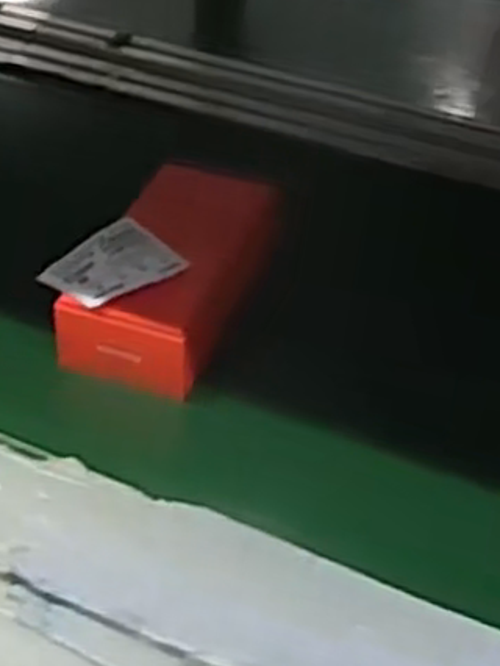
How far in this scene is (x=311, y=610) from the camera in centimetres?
59.8

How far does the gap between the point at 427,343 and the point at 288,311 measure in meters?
0.12

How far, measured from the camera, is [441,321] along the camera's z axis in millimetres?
927

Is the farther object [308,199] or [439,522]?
[308,199]

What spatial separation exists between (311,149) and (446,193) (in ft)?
0.39

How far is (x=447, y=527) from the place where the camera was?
0.67 meters

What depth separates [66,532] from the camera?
62.3cm

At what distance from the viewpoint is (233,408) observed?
706 mm

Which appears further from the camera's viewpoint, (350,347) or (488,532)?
(350,347)

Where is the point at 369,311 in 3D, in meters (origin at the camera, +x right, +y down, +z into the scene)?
(0.101, -0.019, 0.934)

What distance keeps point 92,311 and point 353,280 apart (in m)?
0.32

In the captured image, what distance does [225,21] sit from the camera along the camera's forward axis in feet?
4.91

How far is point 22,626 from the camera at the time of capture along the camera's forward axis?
1.907 ft

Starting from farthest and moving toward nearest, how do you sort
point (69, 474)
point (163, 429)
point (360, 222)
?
point (360, 222) > point (163, 429) > point (69, 474)

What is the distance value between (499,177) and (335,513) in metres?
0.38

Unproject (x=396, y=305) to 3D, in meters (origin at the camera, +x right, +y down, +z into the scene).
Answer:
(0.123, -0.024, 0.931)

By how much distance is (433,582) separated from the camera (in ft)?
2.19

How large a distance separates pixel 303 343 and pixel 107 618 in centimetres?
40.1

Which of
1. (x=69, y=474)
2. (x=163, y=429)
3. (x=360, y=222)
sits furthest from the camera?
(x=360, y=222)

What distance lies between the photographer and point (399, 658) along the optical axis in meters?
0.58

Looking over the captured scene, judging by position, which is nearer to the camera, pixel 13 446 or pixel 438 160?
pixel 13 446

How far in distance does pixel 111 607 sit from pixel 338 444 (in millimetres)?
182

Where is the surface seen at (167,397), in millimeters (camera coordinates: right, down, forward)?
(-54, 42, 709)
